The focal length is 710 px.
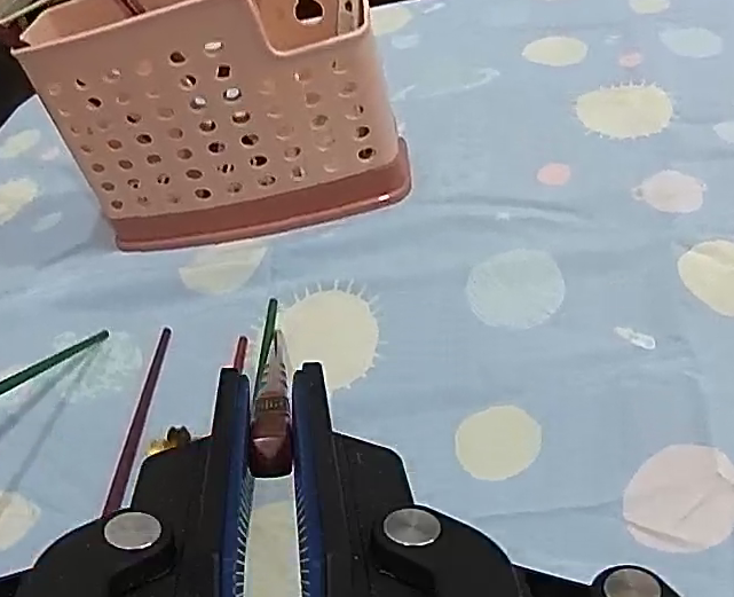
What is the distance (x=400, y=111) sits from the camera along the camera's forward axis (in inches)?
17.95

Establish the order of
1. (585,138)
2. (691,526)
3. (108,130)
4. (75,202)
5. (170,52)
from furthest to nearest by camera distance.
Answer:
1. (75,202)
2. (585,138)
3. (108,130)
4. (170,52)
5. (691,526)

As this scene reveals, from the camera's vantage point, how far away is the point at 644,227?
338mm

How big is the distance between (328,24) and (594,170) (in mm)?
169

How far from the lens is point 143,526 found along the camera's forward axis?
7.8cm

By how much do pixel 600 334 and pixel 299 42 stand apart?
0.226m

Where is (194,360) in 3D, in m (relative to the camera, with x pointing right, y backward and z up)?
(-0.085, -0.345, -0.032)

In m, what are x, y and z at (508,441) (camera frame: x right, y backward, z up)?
(0.058, -0.279, -0.058)

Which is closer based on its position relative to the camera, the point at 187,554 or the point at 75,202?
the point at 187,554

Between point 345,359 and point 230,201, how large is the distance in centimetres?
12.3

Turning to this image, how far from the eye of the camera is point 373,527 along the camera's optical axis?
0.083 meters

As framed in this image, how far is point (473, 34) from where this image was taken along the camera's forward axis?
1.674 ft

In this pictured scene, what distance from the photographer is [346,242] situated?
1.237 feet

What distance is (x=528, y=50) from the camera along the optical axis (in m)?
0.478

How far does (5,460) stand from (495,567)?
0.320 metres

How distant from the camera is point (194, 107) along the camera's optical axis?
0.346 metres

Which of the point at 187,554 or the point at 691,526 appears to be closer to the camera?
the point at 187,554

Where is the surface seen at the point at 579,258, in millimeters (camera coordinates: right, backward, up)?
(104, -334, 18)

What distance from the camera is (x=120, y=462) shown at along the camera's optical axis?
308mm

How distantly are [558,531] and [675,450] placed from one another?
0.056m

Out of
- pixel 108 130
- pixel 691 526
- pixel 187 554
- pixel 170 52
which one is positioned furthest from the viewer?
pixel 108 130

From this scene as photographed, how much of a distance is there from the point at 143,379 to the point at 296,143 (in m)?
0.145

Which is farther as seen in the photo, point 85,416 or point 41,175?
point 41,175
